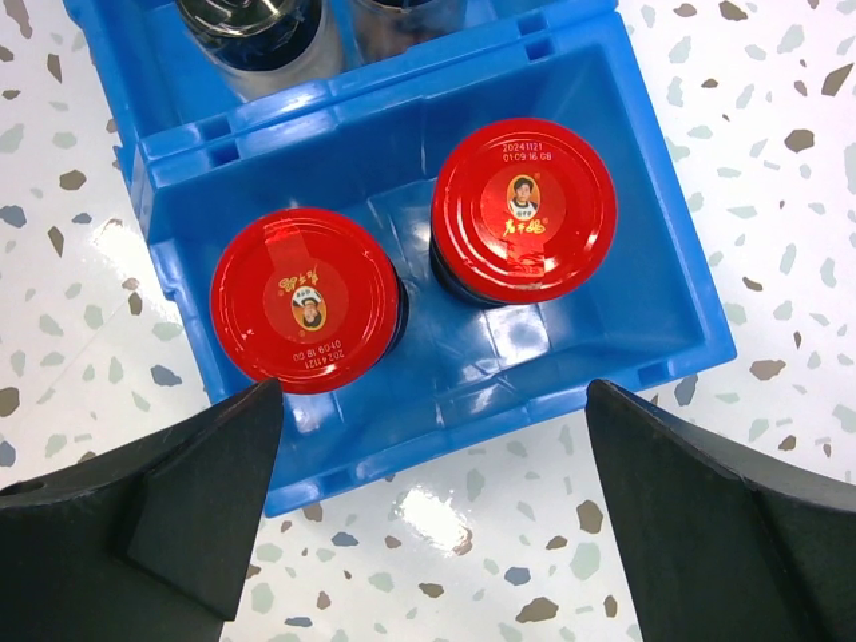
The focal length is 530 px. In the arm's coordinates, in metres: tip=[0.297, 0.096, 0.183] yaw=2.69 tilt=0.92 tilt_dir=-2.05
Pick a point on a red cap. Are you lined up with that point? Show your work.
Red cap: at (524, 197)
Where the gripper would land if it went straight down: (428, 370)
Error right in the picture ≈ 0.033 m
Error up in the picture ≈ 0.065 m
Picture right, in the arm's axes = (cos(yaw), sin(yaw)) = (cos(2.69), sin(2.69)) = (-0.900, 0.436)
Picture up, in the arm's axes = (-sin(yaw), cos(yaw)) = (-0.436, -0.900)
Move = error right × picture right + error up × picture up = 0.033 × (-0.900, 0.436) + 0.065 × (-0.436, -0.900) = (-0.058, -0.044) m
New position = tip + move = (0.297, 0.096) + (-0.058, -0.044) = (0.239, 0.052) m
Distance to move = √((-0.058)² + (-0.044)²) = 0.073 m
Lined up (within 0.02 m)? 0.073 ≥ 0.02, so no
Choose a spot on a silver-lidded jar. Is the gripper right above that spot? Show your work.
Silver-lidded jar: at (272, 46)
Where the gripper would land if it went straight down: (428, 370)
Error right in the picture ≈ -0.065 m
Error up in the picture ≈ 0.137 m
Picture right, in the arm's axes = (cos(yaw), sin(yaw)) = (cos(2.69), sin(2.69)) = (-0.900, 0.436)
Picture up, in the arm's axes = (-sin(yaw), cos(yaw)) = (-0.436, -0.900)
Move = error right × picture right + error up × picture up = -0.065 × (-0.900, 0.436) + 0.137 × (-0.436, -0.900) = (-0.001, -0.152) m
New position = tip + move = (0.297, 0.096) + (-0.001, -0.152) = (0.296, -0.056) m
Distance to move = √((-0.001)² + (-0.152)²) = 0.152 m
Lined up (within 0.02 m)? 0.152 ≥ 0.02, so no
